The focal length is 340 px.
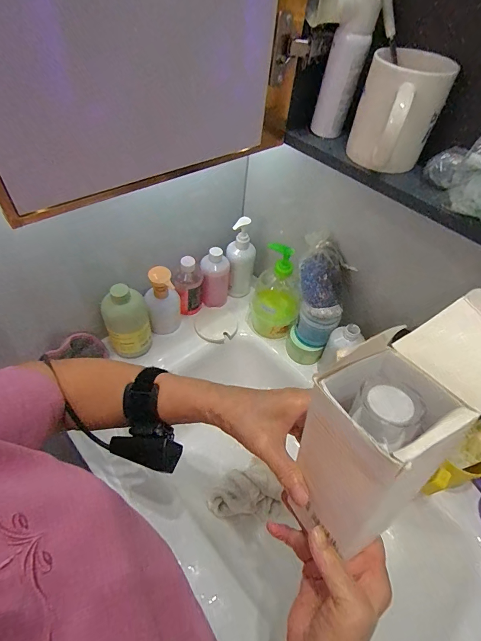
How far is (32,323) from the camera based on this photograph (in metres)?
0.605

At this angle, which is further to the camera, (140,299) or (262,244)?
(262,244)

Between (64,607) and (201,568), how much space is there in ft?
0.972

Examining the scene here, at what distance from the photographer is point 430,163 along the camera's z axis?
359mm

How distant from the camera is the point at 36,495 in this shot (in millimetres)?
233

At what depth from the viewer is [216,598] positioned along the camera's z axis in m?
0.433

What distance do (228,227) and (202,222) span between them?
0.201 ft

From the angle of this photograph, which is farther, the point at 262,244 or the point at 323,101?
the point at 262,244

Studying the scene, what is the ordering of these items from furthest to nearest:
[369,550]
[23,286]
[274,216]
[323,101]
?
[274,216] > [23,286] > [323,101] > [369,550]

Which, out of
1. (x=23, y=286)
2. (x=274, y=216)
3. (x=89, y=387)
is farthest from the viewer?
(x=274, y=216)

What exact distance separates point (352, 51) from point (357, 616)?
1.637 ft

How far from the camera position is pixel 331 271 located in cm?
54.3

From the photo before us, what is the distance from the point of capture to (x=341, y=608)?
9.69 inches

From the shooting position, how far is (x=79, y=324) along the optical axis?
648 mm

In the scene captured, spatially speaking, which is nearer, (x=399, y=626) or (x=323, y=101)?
(x=323, y=101)

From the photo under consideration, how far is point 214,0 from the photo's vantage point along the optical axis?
24.3 centimetres

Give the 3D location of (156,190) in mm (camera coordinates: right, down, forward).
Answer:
(-135, -209, 551)

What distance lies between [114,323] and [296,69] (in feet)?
1.379

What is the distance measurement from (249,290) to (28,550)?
587mm

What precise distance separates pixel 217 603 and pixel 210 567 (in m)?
0.038

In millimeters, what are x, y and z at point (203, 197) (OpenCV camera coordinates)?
(-67, -221, 620)

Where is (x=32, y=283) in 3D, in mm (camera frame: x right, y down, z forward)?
(-343, -62, 568)

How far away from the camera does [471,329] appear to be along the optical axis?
23.6cm
